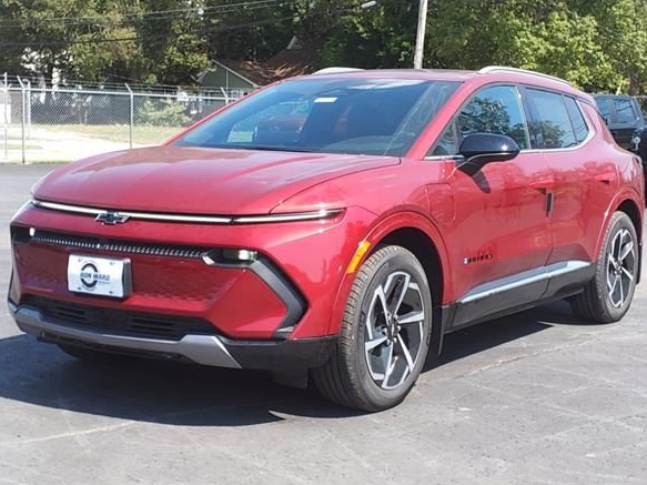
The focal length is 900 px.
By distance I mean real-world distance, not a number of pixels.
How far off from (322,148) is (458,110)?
81 centimetres

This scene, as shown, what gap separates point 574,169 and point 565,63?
111 feet

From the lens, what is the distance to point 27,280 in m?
4.34

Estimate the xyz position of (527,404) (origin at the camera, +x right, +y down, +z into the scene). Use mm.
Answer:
(1039, 824, 4555)

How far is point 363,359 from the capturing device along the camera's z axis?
4.16m

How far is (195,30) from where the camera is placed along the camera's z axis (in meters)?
63.4

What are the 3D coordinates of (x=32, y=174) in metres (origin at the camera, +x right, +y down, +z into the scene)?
(-6.46, -1.51, 19.97)

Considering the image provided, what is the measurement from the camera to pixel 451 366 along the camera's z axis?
525 cm

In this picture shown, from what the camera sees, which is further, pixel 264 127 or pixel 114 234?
pixel 264 127

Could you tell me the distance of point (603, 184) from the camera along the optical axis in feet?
20.2

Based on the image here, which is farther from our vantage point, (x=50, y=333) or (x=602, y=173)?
(x=602, y=173)

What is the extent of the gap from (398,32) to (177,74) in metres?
22.7

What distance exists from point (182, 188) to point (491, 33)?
3724 centimetres

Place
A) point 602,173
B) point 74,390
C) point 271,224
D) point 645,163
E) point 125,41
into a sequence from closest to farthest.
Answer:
point 271,224, point 74,390, point 602,173, point 645,163, point 125,41

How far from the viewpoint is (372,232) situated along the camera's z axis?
414cm

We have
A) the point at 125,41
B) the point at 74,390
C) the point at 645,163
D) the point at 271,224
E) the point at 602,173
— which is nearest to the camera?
the point at 271,224

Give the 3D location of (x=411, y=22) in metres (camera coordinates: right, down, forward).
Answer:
(4.75, -11.91, 48.46)

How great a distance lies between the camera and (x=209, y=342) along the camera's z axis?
3.84m

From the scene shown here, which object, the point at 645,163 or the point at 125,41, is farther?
the point at 125,41

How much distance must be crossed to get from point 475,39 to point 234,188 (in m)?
38.0

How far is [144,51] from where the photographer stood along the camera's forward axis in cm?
6159

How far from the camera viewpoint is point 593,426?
425cm

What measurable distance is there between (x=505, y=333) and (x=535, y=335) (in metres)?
0.20
